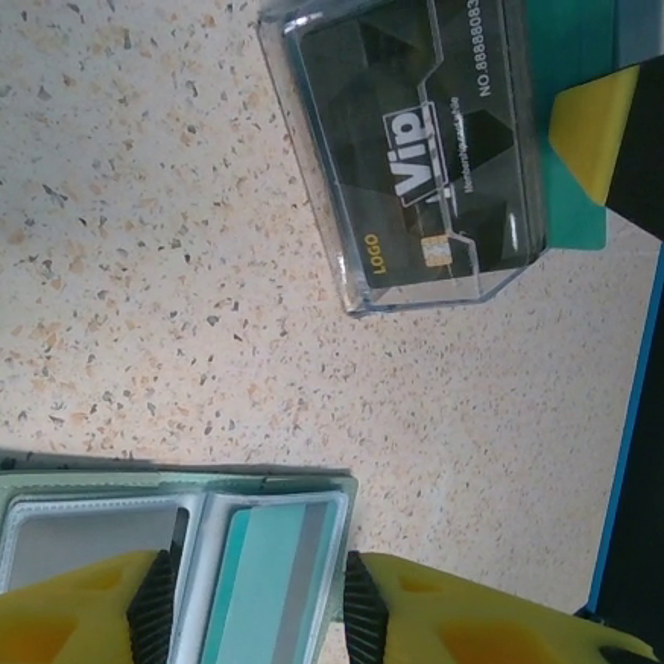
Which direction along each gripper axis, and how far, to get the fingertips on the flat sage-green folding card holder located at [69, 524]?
Left by 0.047 meters; down by 0.030 meters; forward by 0.045 meters.

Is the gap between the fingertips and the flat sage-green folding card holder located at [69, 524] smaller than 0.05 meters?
No.

